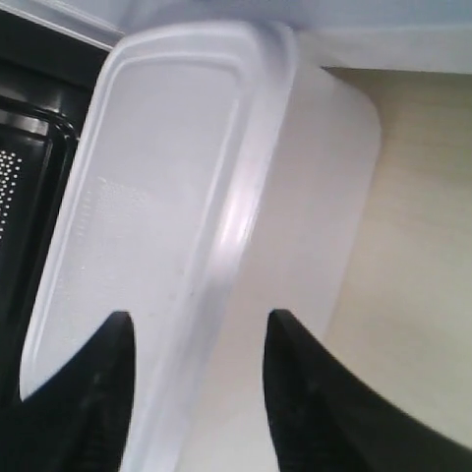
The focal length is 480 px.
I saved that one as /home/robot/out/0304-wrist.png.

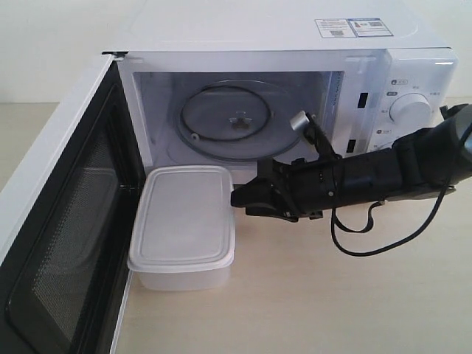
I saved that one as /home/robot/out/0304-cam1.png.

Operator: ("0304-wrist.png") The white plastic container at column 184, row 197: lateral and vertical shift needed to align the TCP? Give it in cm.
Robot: 0.5 left and 2.0 up
